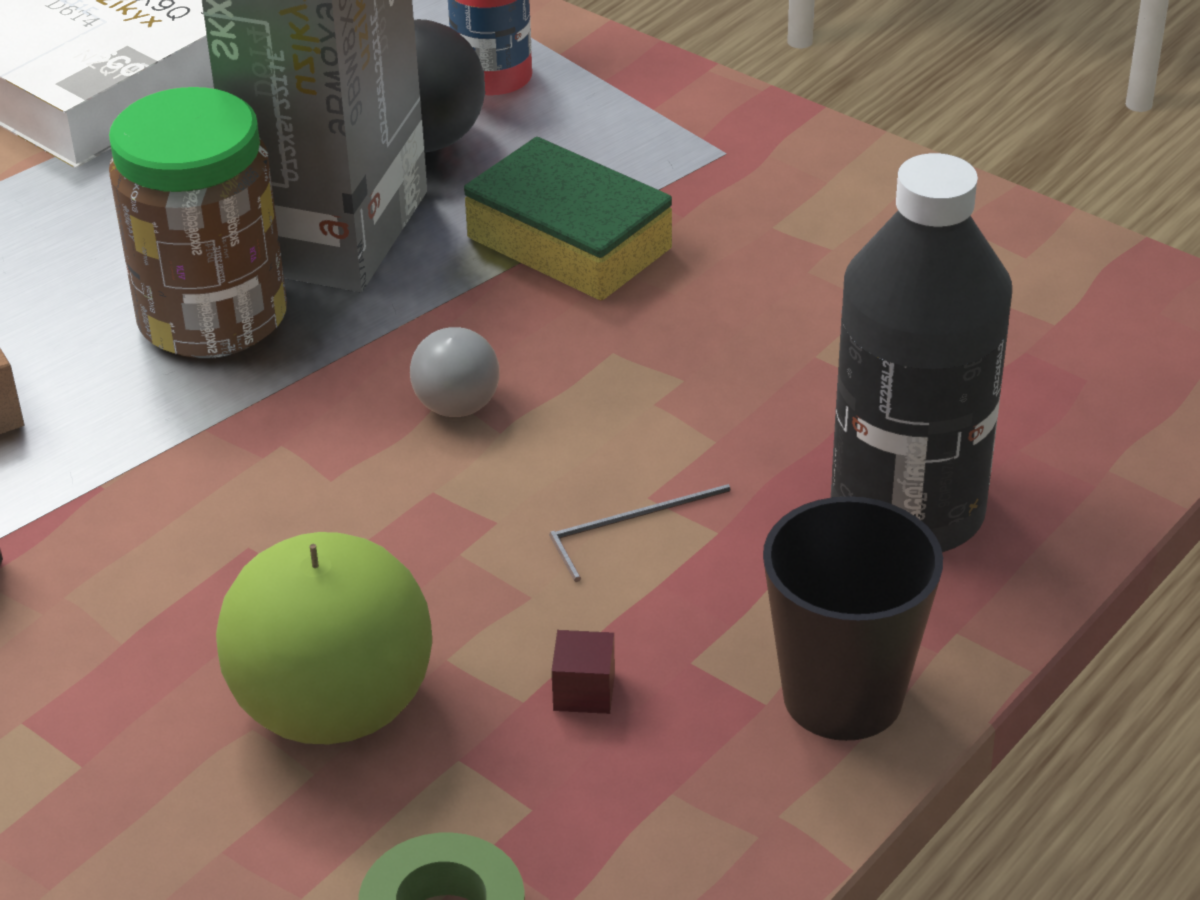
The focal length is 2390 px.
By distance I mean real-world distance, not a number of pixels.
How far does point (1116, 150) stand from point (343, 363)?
1.569m

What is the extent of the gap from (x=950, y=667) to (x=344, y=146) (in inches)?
14.38

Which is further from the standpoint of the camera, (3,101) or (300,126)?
(3,101)

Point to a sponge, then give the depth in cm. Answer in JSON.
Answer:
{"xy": [569, 217], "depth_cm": 112.8}

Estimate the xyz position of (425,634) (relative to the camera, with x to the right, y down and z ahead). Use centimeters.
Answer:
(-6.6, 7.0, 90.2)

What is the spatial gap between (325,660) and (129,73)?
0.466m

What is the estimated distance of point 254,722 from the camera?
3.056ft

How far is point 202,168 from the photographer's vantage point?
1034 mm

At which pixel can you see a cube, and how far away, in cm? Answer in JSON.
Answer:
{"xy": [583, 671], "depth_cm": 91.8}

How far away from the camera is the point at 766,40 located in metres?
2.675

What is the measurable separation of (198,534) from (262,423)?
75mm

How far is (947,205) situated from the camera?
2.959ft

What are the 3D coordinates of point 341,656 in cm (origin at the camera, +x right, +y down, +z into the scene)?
(-9.4, 7.5, 87.4)

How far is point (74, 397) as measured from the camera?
1.083 m

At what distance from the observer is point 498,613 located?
975mm

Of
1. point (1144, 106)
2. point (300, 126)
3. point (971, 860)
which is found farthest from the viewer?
point (1144, 106)

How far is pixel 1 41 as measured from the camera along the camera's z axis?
1252 millimetres

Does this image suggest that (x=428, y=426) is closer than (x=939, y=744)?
No

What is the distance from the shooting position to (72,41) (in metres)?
1.250
